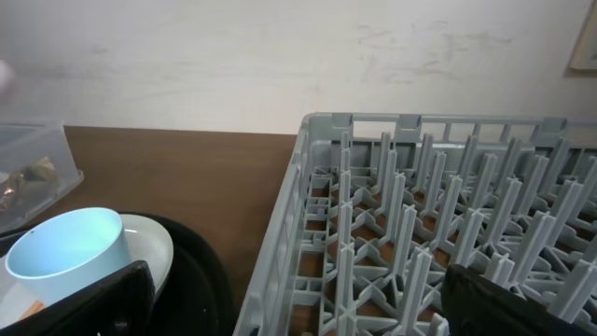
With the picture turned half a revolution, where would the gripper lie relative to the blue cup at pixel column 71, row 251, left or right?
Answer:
left
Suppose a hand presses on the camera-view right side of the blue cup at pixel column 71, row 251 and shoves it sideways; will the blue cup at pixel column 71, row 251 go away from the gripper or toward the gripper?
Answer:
away from the gripper
